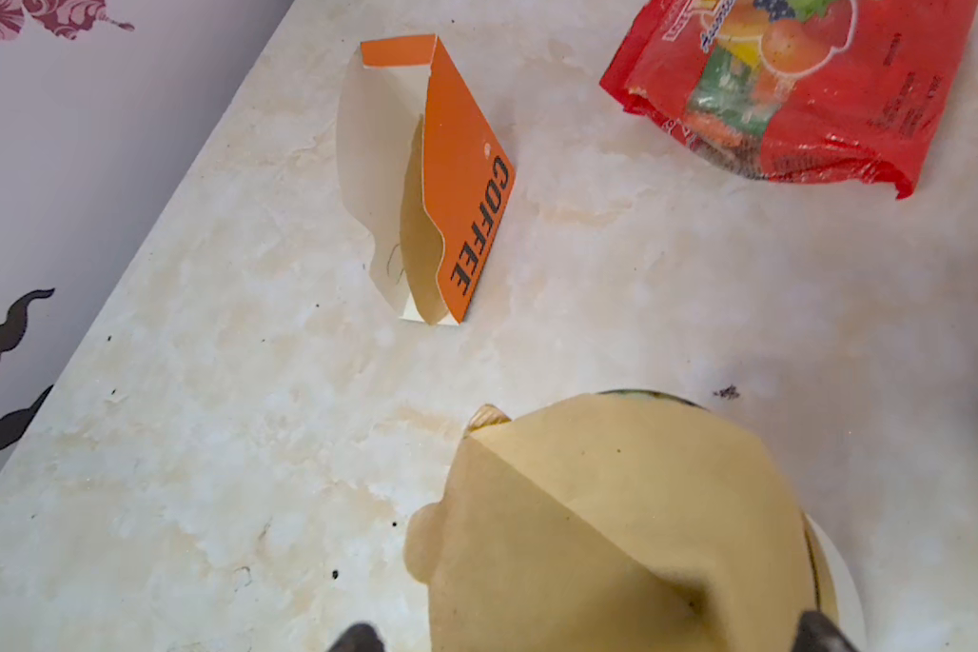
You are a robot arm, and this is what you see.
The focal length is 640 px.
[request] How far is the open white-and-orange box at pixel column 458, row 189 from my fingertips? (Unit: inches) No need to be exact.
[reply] 12 inches
